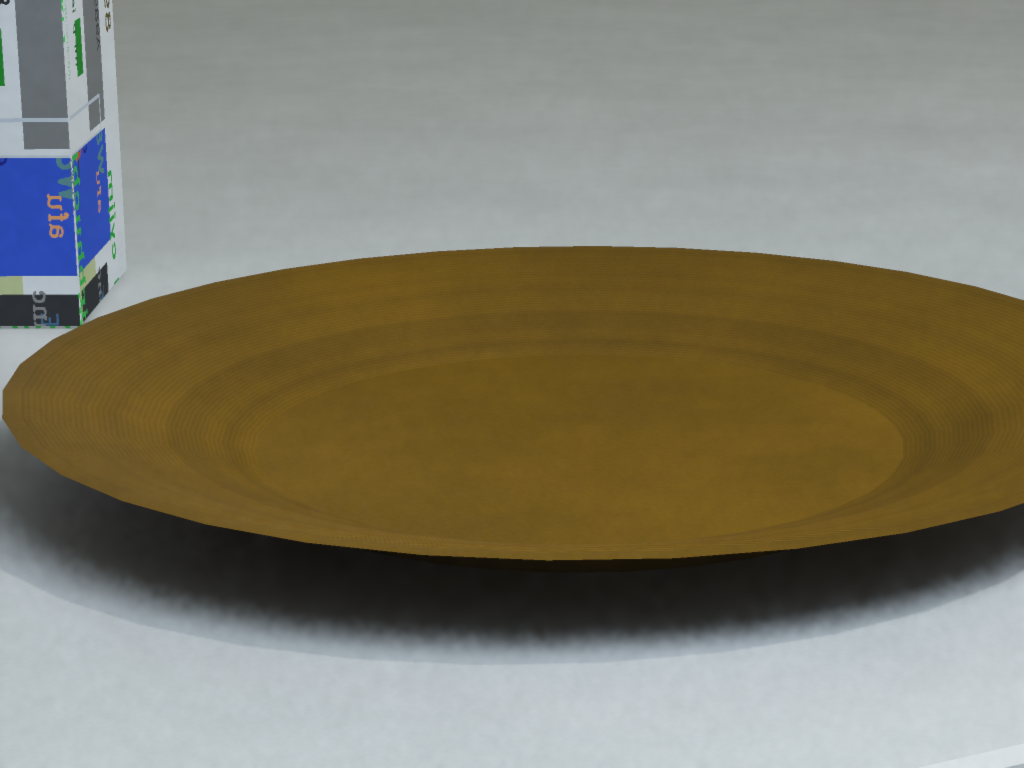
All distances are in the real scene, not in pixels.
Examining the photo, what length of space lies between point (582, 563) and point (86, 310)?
0.729ft

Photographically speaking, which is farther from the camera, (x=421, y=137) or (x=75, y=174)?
(x=421, y=137)

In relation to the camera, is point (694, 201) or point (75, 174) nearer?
point (75, 174)

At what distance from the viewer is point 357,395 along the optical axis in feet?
1.705

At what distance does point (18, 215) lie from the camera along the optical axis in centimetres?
58.6

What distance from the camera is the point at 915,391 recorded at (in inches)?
19.94

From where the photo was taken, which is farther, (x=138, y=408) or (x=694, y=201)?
(x=694, y=201)

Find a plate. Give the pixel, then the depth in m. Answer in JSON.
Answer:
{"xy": [546, 405], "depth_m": 0.511}

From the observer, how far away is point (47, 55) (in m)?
0.576

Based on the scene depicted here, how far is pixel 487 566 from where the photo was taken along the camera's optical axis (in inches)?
16.71

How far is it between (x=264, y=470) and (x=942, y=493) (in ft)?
0.425

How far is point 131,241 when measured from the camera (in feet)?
2.261

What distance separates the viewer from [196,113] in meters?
0.901

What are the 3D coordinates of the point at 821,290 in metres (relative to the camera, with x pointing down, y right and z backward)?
(-0.021, 0.071, -0.560)

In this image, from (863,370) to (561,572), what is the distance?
0.124 meters

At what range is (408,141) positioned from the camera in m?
0.839

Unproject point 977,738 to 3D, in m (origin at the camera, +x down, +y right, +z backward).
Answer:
(0.051, 0.068, -0.356)
